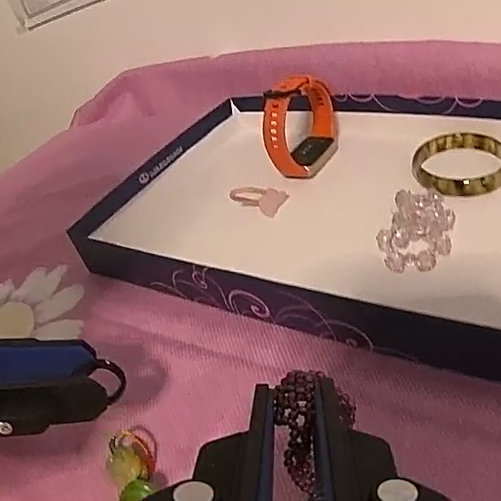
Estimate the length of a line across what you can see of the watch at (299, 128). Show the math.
Physical size: about 6.5 cm
Endpoints: (299, 75), (299, 177)
Apparent size = 177 - 75 = 102 px
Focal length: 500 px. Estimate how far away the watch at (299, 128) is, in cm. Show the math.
Depth = focal length * physical size / apparent size = 500 * 6.5 / 102 = 31.9 cm
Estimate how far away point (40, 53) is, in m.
0.64
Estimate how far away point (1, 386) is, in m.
0.15
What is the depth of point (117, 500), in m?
0.18
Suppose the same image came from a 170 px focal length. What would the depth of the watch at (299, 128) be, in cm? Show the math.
Depth = focal length * physical size / apparent size = 170 * 6.5 / 102 = 10.8 cm
